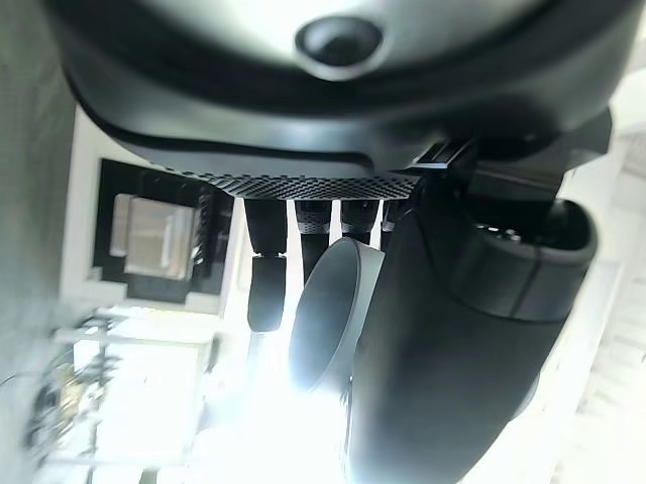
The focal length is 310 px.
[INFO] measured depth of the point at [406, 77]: 4.5 cm
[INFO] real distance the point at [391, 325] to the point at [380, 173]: 3.7 cm
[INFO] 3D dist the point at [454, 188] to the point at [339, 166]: 2.3 cm
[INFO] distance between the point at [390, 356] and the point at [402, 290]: 1.6 cm
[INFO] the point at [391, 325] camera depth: 6.7 cm
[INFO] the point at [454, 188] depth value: 5.8 cm
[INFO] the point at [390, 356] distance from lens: 6.8 cm
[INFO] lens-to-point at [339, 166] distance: 6.4 cm
